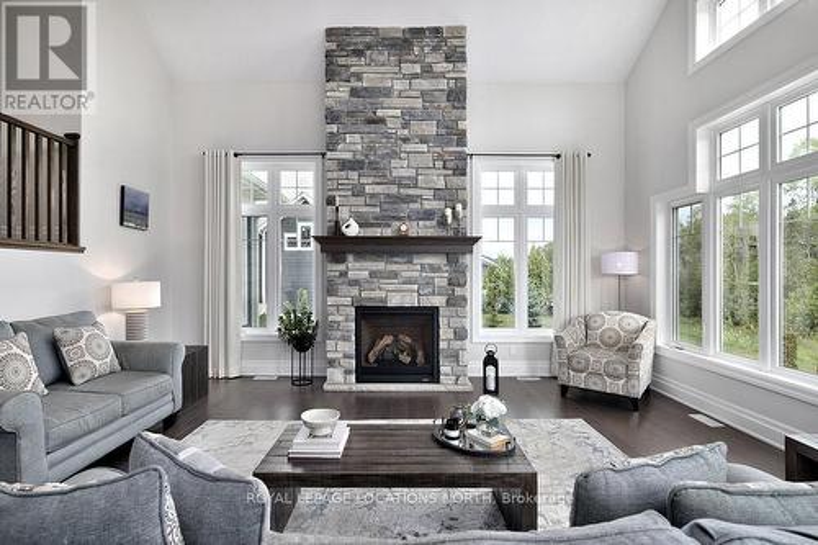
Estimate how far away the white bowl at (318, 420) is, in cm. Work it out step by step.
Edges: (301, 419), (339, 419)
Actual size ~ 19.0 cm
Size in the image = 339 - 301 = 38 px
Focal length ~ 440 px
Distance = focal length * actual size / size in the image = 440 * 19.0 / 38 = 220.0 cm
